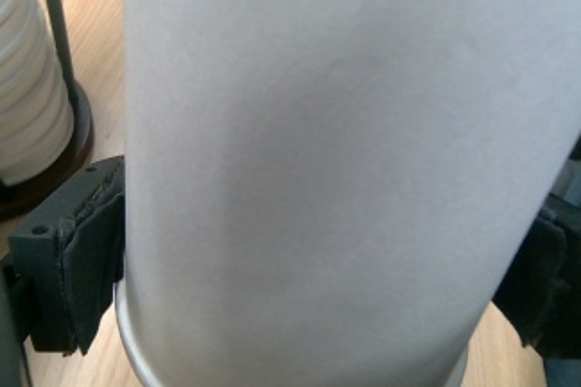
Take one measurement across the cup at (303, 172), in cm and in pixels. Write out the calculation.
Actual size ≈ 6.6 cm
Edges: (126, 172), (556, 172)
Size in pixels = 556 - 126 = 430 px
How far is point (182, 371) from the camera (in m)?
0.076
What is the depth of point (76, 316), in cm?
7.1
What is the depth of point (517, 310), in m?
0.072
